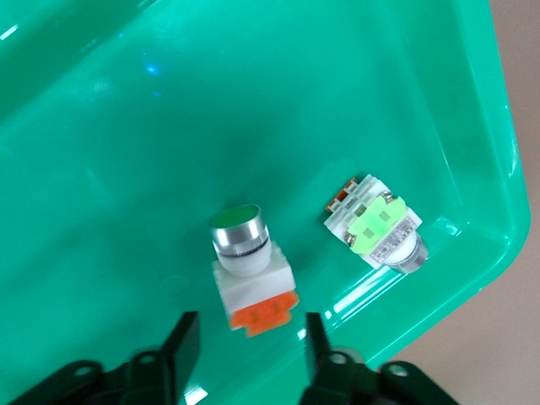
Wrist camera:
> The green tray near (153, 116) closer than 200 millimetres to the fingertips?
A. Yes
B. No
A.
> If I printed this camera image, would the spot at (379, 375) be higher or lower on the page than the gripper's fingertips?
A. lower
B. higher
A.
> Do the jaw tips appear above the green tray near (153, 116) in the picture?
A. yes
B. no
B.
